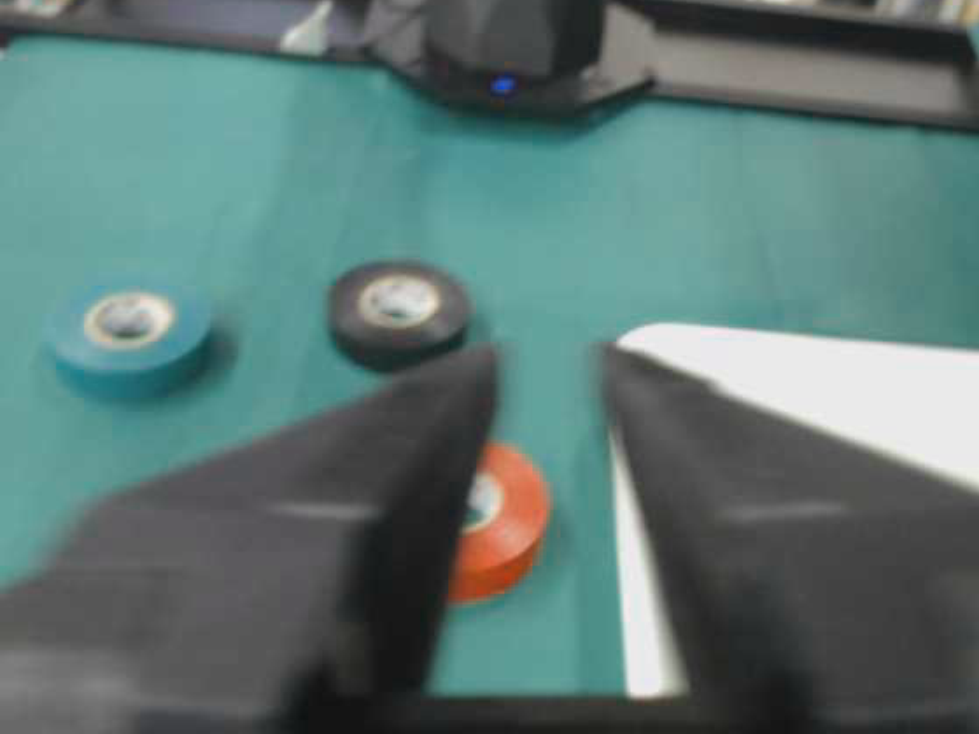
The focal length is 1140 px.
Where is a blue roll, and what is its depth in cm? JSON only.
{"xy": [126, 338], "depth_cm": 51.8}
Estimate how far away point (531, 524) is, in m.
0.402
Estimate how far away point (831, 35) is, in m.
0.933
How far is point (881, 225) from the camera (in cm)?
70.3
